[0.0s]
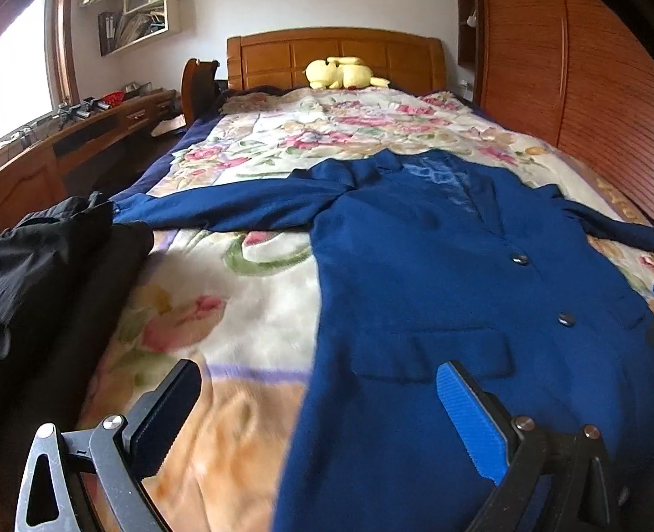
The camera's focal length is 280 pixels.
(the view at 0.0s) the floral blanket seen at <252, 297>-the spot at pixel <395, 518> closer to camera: the spot at pixel <395, 518>
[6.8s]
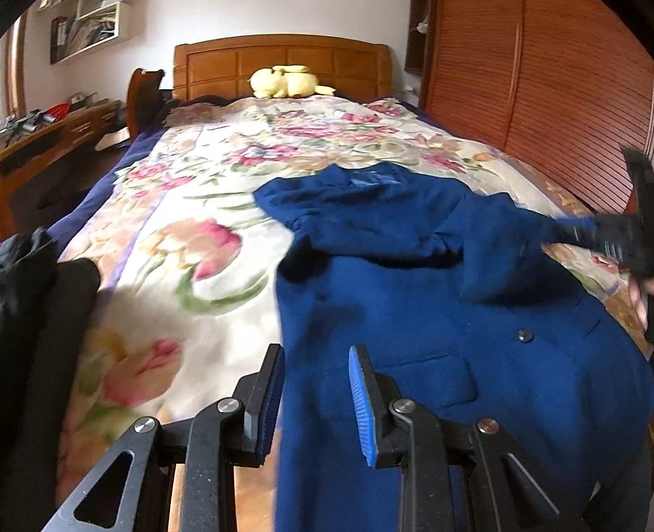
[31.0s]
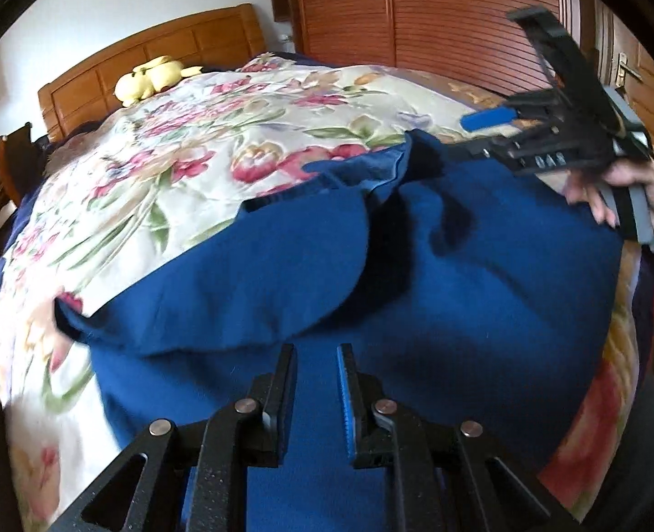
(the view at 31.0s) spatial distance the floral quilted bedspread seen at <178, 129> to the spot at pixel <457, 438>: 84.1 cm
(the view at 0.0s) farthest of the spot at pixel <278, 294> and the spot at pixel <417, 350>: the spot at pixel <278, 294>
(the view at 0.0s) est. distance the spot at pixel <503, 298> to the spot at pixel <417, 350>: 11.1 cm
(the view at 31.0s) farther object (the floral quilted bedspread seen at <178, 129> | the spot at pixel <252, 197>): the floral quilted bedspread seen at <178, 129>
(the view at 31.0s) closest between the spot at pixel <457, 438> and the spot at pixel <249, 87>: the spot at pixel <457, 438>
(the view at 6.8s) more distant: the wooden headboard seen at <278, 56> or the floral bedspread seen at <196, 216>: the wooden headboard
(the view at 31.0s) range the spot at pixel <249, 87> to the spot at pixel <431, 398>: 106.7 cm
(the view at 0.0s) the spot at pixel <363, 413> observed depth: 15.4 cm
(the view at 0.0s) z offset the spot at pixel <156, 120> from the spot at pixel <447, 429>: 115.6 cm
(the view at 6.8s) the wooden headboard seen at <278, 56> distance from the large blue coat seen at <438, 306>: 177.7 cm
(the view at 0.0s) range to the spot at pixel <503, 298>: 22.9 cm
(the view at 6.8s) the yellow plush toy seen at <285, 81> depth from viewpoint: 127.8 cm
